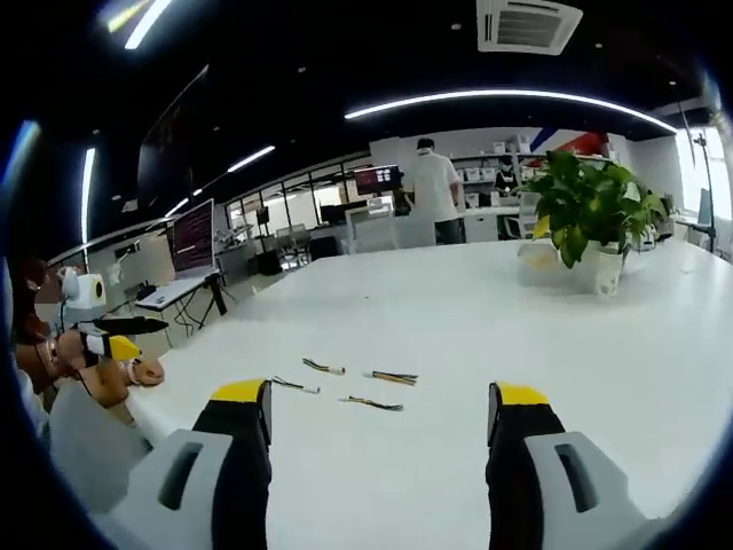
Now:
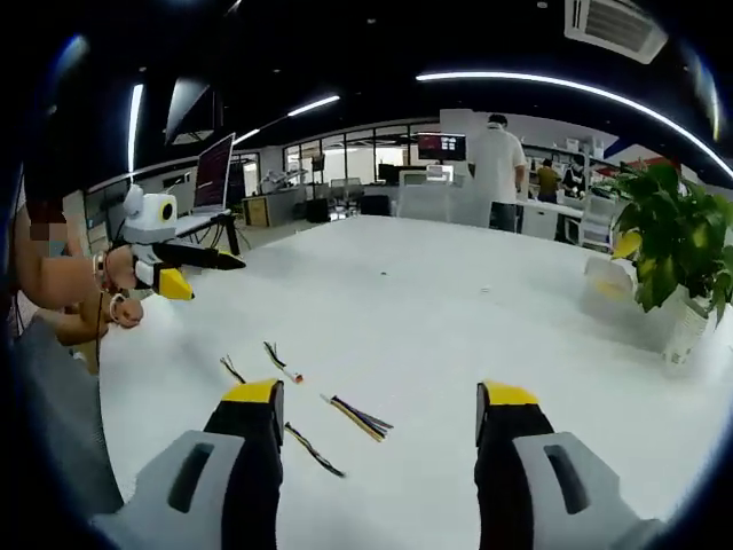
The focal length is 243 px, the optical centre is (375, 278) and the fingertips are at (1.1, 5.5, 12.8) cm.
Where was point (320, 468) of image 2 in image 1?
[379, 411]
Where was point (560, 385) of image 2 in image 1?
[520, 341]
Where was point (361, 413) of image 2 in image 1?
[393, 375]
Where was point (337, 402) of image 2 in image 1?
[376, 373]
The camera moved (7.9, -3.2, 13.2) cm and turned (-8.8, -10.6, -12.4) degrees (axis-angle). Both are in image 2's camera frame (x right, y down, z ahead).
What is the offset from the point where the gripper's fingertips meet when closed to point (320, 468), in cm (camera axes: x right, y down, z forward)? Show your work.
Match in image 1: (379, 411)
Lens distortion: too large to triangulate
Depth ≈ 15.3 cm
Right of the camera ≈ -4.6 cm
Down from the camera ≈ 15.8 cm
From the fingertips = (right, down, depth) − fingertips = (-4.6, 15.8, 15.3) − (1.1, 5.5, 12.8) = (-5.7, 10.3, 2.5) cm
Between the fingers? no
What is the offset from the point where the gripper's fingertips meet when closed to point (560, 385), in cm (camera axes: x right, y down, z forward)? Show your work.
Match in image 1: (520, 341)
Lens distortion: too large to triangulate
Depth ≈ 20.2 cm
Right of the camera ≈ 21.8 cm
Down from the camera ≈ 12.6 cm
From the fingertips = (right, down, depth) − fingertips = (21.8, 12.6, 20.2) − (1.1, 5.5, 12.8) = (20.7, 7.1, 7.4) cm
Between the fingers? no
